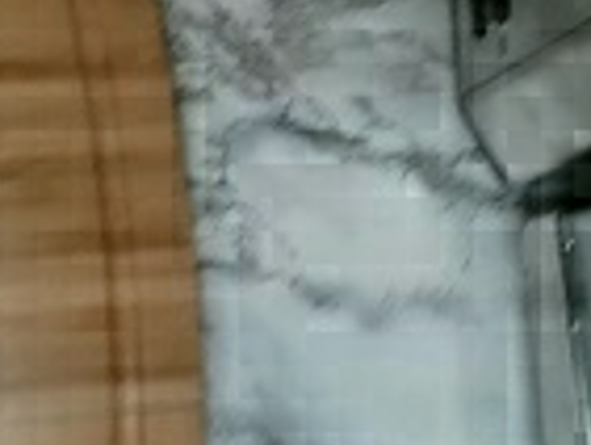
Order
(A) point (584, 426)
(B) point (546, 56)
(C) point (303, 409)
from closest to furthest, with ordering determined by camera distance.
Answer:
(B) point (546, 56)
(A) point (584, 426)
(C) point (303, 409)

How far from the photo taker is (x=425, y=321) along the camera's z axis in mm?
406

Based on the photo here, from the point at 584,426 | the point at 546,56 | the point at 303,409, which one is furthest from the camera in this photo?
the point at 303,409

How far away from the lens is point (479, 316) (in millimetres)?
410

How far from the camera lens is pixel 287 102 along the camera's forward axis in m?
0.407

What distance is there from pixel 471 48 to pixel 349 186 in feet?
0.195

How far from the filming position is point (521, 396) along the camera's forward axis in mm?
409

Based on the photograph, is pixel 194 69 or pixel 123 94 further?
pixel 194 69

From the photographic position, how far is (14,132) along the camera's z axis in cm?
37.0

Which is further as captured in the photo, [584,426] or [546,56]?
[584,426]

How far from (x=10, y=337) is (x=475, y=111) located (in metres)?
0.150

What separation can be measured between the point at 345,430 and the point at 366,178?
77 mm

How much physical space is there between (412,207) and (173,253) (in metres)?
0.081

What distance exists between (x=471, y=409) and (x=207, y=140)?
11.5 centimetres

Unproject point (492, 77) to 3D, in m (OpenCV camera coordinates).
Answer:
(0.056, -0.041, 0.368)

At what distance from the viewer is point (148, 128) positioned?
1.241 feet

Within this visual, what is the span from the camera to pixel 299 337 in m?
0.398

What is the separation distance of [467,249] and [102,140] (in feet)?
0.395

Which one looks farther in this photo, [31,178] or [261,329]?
[261,329]

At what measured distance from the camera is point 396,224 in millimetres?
409

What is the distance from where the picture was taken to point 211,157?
40.0cm

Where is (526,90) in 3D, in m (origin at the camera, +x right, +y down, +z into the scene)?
(0.062, -0.036, 0.351)

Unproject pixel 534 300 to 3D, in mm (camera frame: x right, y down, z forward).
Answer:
(67, 21, 373)
